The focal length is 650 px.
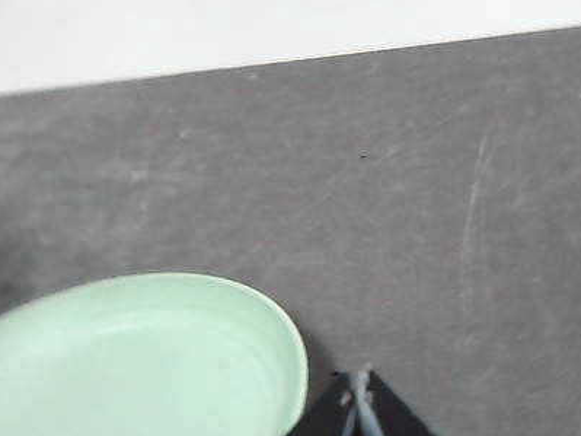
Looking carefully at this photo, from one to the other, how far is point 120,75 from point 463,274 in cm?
58.9

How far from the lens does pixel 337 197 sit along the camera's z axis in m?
0.47

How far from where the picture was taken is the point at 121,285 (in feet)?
1.22

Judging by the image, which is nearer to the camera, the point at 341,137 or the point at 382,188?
the point at 382,188

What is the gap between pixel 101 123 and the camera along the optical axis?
70.2 centimetres

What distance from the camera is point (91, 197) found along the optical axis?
543 millimetres

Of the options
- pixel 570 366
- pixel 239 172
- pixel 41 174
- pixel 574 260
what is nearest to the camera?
pixel 570 366

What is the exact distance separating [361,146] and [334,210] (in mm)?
106

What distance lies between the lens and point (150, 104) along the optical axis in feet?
2.40

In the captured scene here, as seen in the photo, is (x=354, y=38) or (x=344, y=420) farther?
(x=354, y=38)

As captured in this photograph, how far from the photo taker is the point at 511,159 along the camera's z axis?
0.47 m

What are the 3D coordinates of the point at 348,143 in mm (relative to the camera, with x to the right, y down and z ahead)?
(48, -62, 548)

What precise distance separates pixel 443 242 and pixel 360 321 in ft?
0.28

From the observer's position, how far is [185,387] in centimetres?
31.6

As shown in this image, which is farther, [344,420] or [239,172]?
[239,172]

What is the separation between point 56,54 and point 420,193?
1.792 ft

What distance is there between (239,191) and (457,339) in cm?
24.0

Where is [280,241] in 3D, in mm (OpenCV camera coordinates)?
(-7, 15, 431)

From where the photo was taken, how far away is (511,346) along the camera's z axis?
0.990 feet

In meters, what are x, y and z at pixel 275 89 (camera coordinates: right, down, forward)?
(-0.014, -0.134, 0.706)

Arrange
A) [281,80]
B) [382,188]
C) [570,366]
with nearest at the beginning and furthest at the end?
[570,366]
[382,188]
[281,80]

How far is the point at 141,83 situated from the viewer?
805mm

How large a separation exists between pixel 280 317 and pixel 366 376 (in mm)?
187
